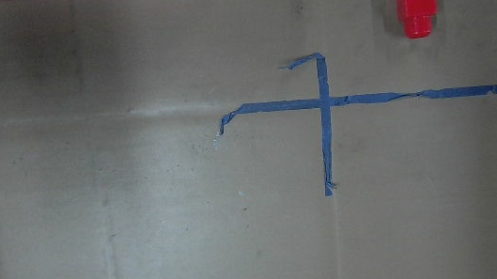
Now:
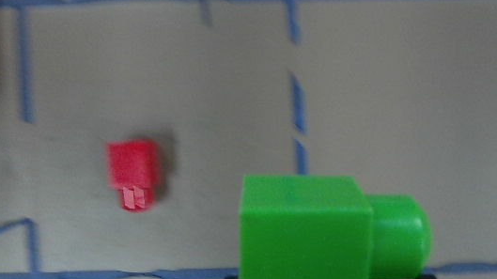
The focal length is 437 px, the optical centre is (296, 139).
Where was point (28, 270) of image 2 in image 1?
[319, 96]
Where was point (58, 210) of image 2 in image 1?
[343, 45]
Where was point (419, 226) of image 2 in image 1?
out of view
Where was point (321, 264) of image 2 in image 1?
out of view
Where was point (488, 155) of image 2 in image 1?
out of view
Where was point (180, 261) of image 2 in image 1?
[445, 83]
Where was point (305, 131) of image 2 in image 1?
out of view
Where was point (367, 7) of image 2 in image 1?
out of view
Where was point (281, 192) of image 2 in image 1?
out of view
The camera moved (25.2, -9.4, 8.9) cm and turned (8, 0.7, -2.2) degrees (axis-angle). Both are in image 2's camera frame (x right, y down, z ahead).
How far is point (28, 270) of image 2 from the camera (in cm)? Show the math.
Same point in image 1: (319, 96)
Lens distortion: small
With the camera's turn undone = (319, 96) rotated by (-8, -0.7, 2.2) degrees = (314, 158)
Disparity in x = 314 - 28 = 286 px
Pixels from centre = 314 - 296 = 18 px
Depth = (focal length × move right - pixels from centre × move ahead) / disparity = (437 × 25.2 - 18 × 8.9) / 286 = (11012.4 - 160.2) / 286 = 10852.2 / 286 = 37.9 cm
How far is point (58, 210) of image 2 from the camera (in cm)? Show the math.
Same point in image 1: (343, 45)
Lens distortion: small
With the camera's turn undone = (343, 45) rotated by (-8, -0.7, 2.2) degrees = (339, 109)
Disparity in x = 339 - 58 = 281 px
Pixels from centre = 339 - 296 = 43 px
Depth = (focal length × move right - pixels from centre × move ahead) / disparity = (437 × 25.2 - 43 × 8.9) / 281 = (11012.4 - 382.7) / 281 = 10629.7 / 281 = 37.8 cm
